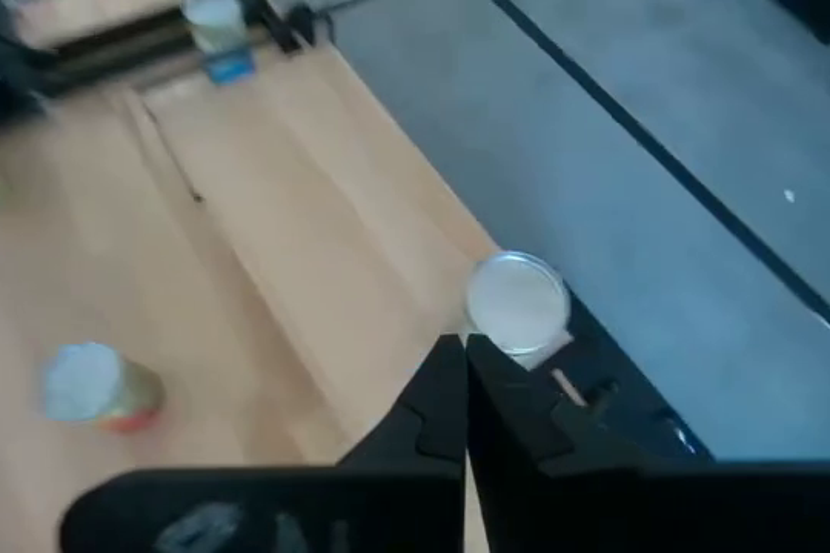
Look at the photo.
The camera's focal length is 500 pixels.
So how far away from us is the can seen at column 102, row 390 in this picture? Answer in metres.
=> About 0.418 metres.
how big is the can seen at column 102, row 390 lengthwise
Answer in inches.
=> About 4.1 inches.
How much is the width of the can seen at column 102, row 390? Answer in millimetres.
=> Somewhere near 66 millimetres.
